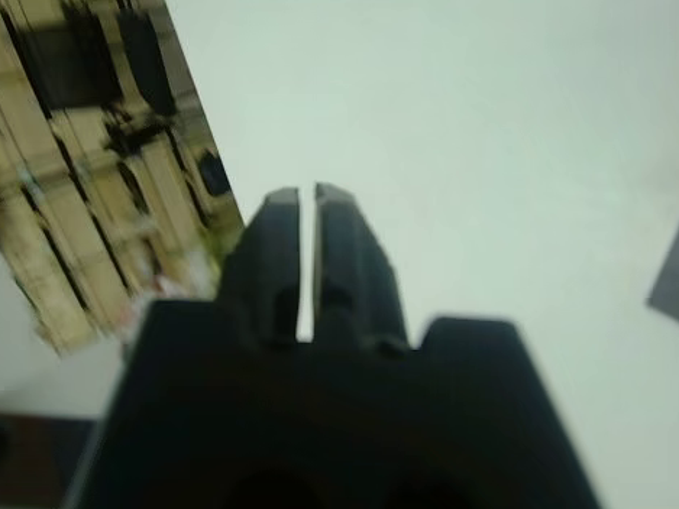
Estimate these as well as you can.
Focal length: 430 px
Input: How far is the surface at 637,409 from where the picture was taken?
Output: The distance from the camera to the surface at 637,409 is 19.8 cm.
Input: How far is the surface at 60,172 from where the picture was taken?
Output: The distance from the camera to the surface at 60,172 is 220.5 cm.
Input: How far is the surface at 547,272 from where the picture was taken?
Output: The distance from the camera to the surface at 547,272 is 20.4 cm.
Input: How far is the surface at 607,181 from where the picture was taken?
Output: The distance from the camera to the surface at 607,181 is 16.5 cm.
Input: How far is the surface at 626,349 from where the picture was taken?
Output: The distance from the camera to the surface at 626,349 is 19.0 cm.
Input: How far is the surface at 662,435 from where the picture was taken?
Output: The distance from the camera to the surface at 662,435 is 19.3 cm.
Input: What's the depth to the surface at 170,133?
Output: The depth of the surface at 170,133 is 226.8 cm.
Input: Please compute the straight-line distance between the surface at 607,181 and the surface at 626,349.
Output: Measured in 3D, the distance from the surface at 607,181 to the surface at 626,349 is 7.3 cm.
